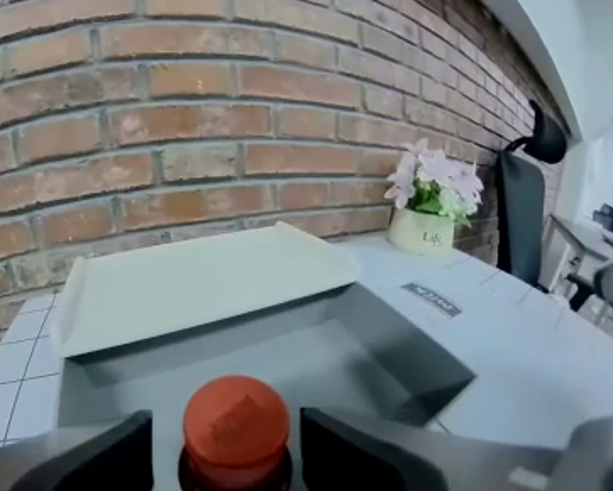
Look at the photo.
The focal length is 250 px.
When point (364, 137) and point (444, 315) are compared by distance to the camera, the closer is point (444, 315).
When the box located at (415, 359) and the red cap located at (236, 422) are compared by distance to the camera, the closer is the red cap.
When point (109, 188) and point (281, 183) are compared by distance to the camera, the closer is point (109, 188).
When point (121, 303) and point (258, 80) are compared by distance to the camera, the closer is point (121, 303).
